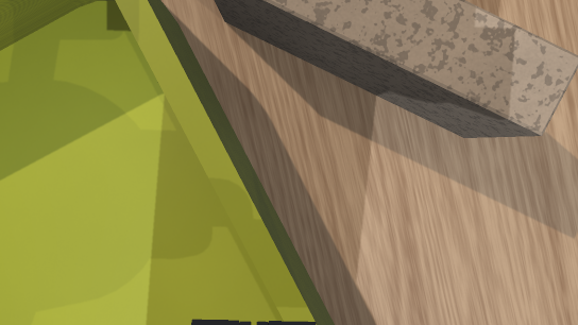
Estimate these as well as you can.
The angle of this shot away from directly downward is 2°.
